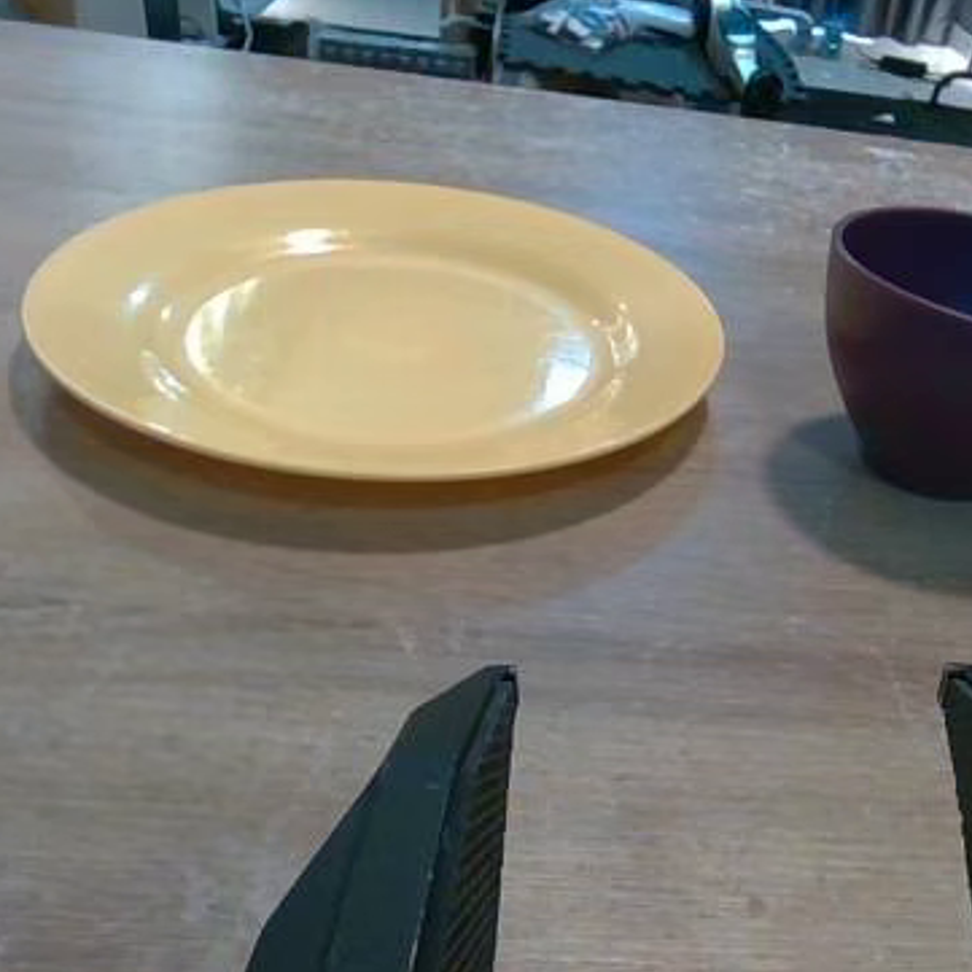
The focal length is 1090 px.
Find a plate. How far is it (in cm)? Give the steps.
Position in the image: (308, 329)
Edge pixels: (22, 307), (724, 354)
Size in the image = sqrt((724 - 22)**2 + (354 - 307)**2) = 704 px
Physical size ~ 20.4 cm
Distance from the camera = focal length * physical size / size in the image = 1090 * 20.4 / 704 = 31.6 cm
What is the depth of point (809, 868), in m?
0.206
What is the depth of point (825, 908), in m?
0.199
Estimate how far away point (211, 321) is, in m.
0.339
